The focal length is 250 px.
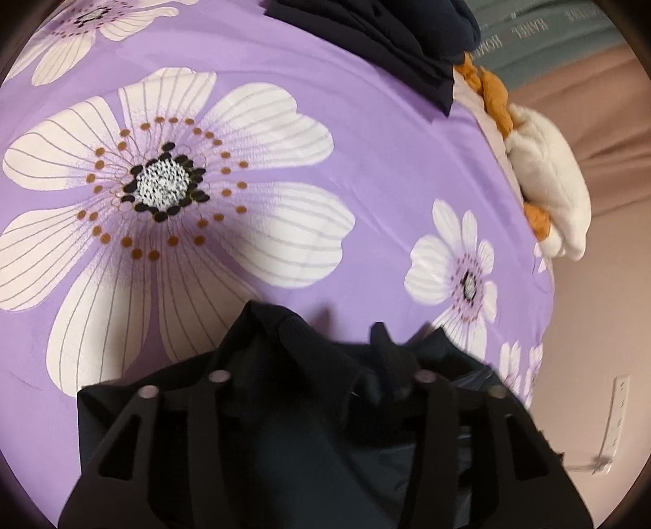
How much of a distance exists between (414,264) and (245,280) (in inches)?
6.25

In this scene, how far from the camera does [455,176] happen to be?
334 millimetres

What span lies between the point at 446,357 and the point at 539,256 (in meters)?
0.539

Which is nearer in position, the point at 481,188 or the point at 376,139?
the point at 376,139

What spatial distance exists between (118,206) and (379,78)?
1.080ft

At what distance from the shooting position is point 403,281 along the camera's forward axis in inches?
8.45

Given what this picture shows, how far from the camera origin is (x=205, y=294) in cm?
12.6

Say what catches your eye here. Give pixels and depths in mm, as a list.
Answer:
- purple floral bedspread (366,163): 218 mm
- dark jacket (285,407): 99 mm

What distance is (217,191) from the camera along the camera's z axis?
13.8cm

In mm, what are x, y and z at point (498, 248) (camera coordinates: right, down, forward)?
(336, -34, 403)

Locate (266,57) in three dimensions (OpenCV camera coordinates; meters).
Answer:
(-0.056, -0.195, 0.169)

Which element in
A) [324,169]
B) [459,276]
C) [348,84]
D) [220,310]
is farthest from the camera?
[459,276]

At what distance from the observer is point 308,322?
0.528ft

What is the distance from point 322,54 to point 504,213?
0.439m

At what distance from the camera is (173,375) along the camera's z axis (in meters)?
0.097

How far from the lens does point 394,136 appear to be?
0.257m

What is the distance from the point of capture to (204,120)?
0.440ft

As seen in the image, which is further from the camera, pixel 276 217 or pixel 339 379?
pixel 276 217
